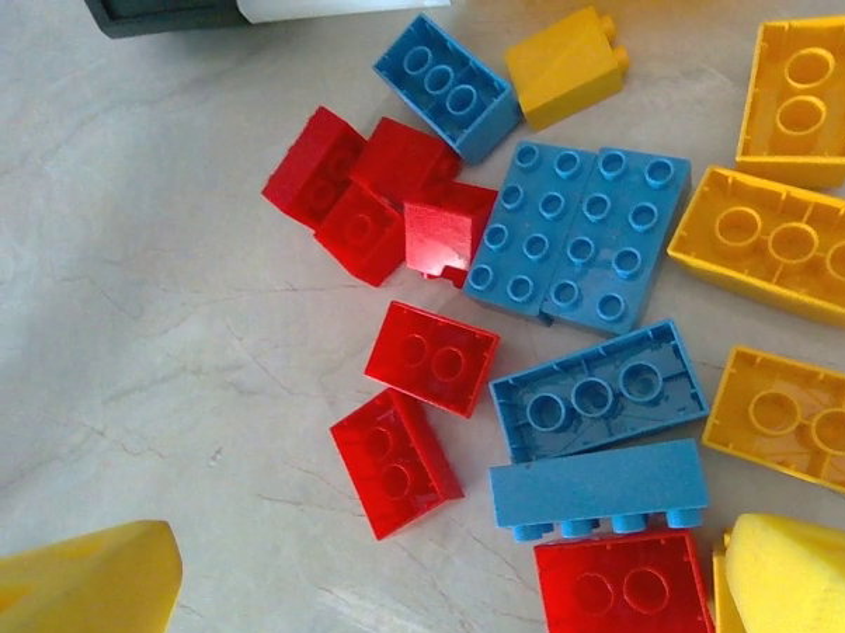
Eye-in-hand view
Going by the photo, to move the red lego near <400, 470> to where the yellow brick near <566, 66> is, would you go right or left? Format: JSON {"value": "right"}
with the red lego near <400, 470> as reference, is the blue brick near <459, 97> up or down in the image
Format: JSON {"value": "up"}
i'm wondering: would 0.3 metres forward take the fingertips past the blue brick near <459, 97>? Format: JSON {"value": true}
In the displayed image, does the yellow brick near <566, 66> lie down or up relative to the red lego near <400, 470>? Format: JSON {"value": "up"}
